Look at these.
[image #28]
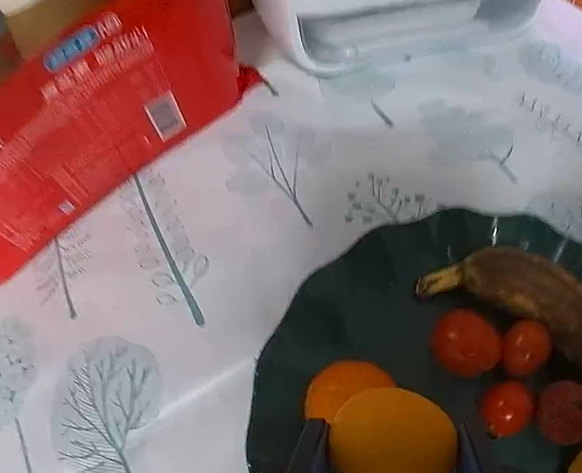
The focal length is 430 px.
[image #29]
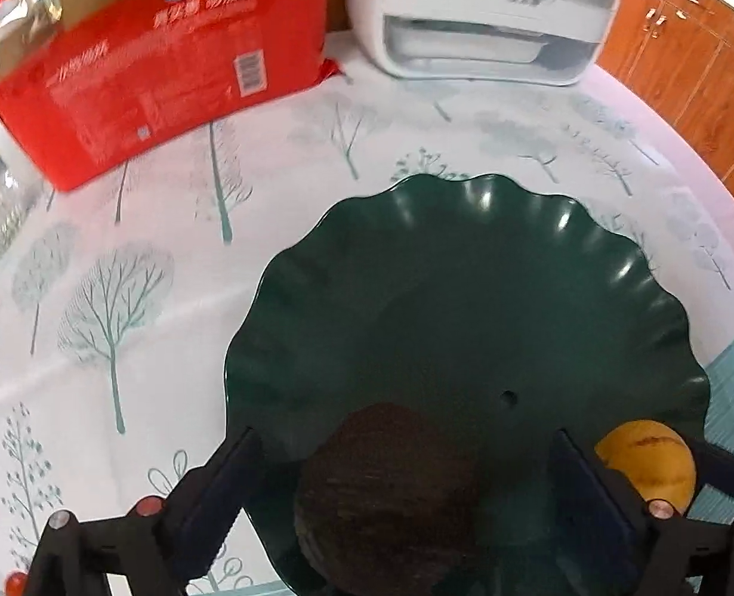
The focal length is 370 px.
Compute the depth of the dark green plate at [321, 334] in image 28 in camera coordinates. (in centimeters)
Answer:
22 centimetres.
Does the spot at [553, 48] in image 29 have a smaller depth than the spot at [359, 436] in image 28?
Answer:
No.
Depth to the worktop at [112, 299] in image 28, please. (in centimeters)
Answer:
28 centimetres.
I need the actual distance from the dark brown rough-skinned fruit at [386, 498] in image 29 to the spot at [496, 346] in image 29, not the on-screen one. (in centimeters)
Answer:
10 centimetres.
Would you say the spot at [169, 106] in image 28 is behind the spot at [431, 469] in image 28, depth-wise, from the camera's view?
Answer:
Yes.
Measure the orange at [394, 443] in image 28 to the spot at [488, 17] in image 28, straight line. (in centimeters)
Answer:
39 centimetres.
